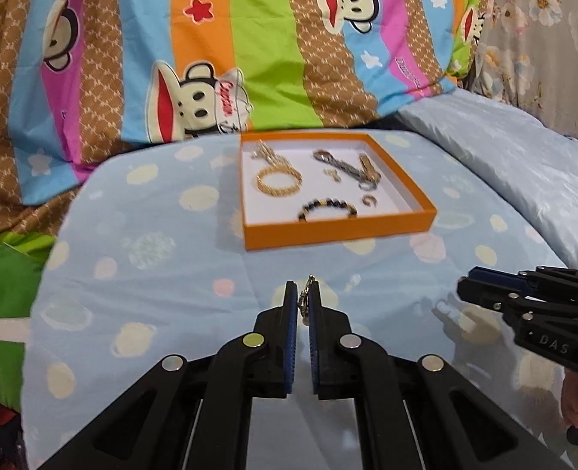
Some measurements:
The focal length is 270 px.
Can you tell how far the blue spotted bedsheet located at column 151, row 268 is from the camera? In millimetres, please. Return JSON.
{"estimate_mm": 227}
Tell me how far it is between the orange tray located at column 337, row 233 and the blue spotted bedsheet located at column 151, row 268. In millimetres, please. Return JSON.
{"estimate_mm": 182}
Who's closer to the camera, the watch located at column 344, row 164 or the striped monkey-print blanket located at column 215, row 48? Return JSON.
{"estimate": "watch"}
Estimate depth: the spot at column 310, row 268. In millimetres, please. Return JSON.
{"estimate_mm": 238}
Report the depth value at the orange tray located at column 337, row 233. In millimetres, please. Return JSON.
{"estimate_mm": 251}
